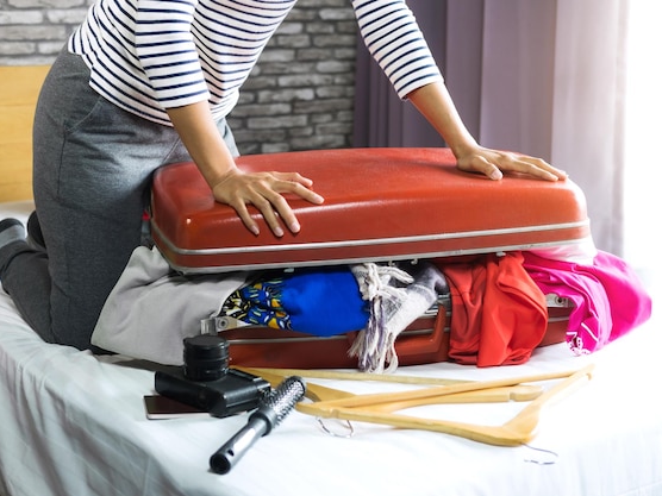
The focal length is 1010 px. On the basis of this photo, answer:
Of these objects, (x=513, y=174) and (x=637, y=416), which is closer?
(x=637, y=416)

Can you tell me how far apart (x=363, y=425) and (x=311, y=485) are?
196 mm

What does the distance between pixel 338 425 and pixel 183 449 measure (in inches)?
7.9

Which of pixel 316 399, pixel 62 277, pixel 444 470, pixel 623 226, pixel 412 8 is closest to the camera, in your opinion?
pixel 444 470

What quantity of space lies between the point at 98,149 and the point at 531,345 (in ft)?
2.44

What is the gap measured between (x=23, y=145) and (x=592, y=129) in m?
1.68

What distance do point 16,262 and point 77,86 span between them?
46 centimetres

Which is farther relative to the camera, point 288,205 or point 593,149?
point 593,149

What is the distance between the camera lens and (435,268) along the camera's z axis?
4.99 ft

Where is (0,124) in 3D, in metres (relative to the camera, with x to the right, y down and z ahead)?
(-0.99, -0.37, 3.03)

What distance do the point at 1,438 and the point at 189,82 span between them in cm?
62

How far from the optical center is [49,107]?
1639 mm

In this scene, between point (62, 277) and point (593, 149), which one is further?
point (593, 149)

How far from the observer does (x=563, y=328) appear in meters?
1.55

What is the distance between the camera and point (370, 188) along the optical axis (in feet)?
4.80

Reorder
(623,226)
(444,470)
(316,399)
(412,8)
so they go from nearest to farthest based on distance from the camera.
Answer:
(444,470)
(316,399)
(623,226)
(412,8)

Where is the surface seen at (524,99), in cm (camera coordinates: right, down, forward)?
(57, -44, 296)

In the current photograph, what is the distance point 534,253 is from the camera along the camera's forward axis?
1558 millimetres

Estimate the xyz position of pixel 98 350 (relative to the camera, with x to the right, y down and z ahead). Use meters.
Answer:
(-0.37, 0.16, 1.59)

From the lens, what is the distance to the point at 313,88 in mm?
3778

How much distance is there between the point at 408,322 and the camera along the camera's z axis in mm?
1434

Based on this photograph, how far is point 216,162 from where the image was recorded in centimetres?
146

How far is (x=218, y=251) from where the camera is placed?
1393 mm
